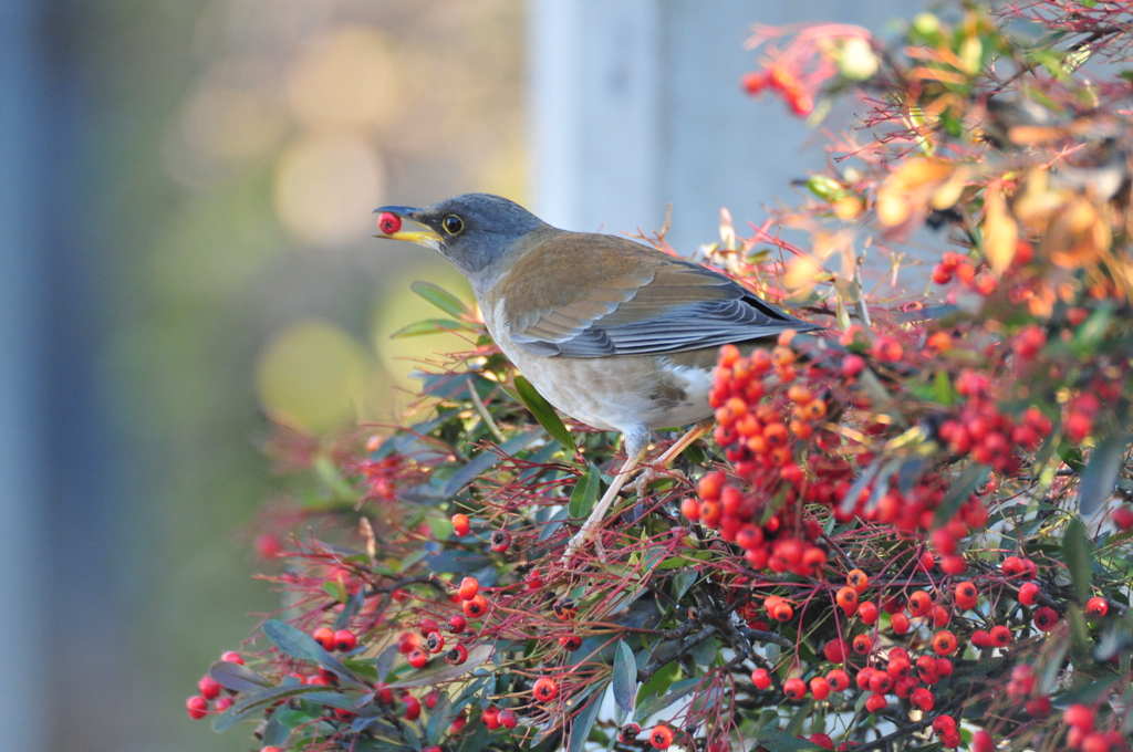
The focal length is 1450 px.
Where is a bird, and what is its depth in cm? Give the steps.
Pixel: (595, 320)
Opposite edges: (377, 207), (710, 387)
Span in the image = √((710 − 377)² + (387 − 207)²) = 379 px
Physical span ≈ 14.5 cm
Depth = focal length × physical span ÷ span in the image = 1450 × 14.5 ÷ 379 = 55.5 cm
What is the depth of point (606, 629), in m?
0.431
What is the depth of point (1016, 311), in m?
0.347
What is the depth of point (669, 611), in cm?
43.5
